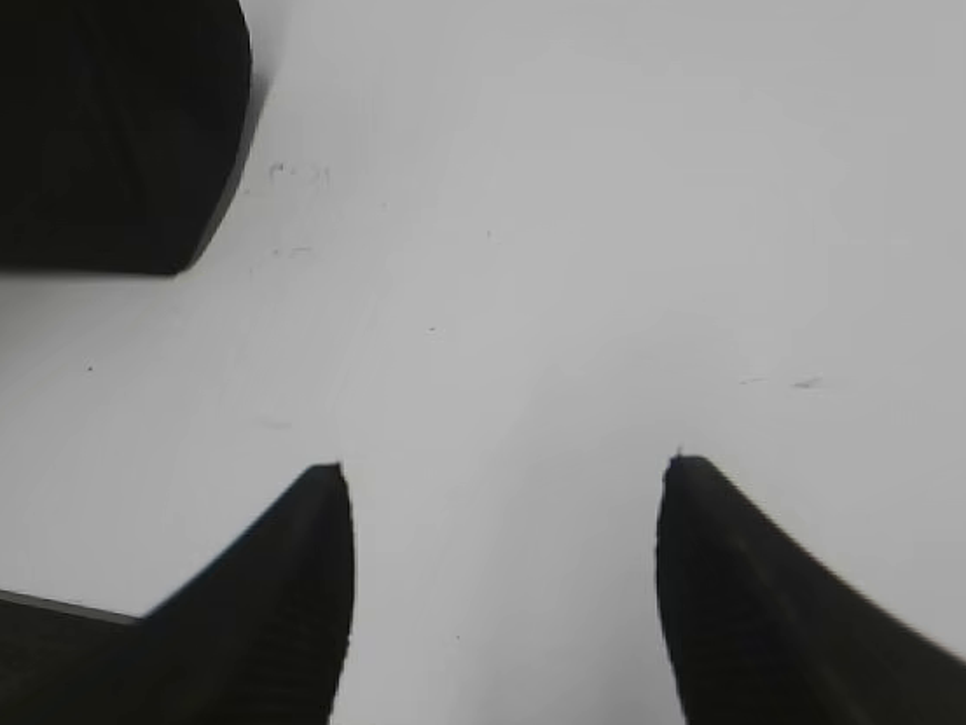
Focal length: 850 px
The approach-axis offset between the TCP and the bag at <79, 124> is 8.7 in.
Centering the tool tip on the bag at <79, 124> calls for a sideways translation of 5.9 in to the left.
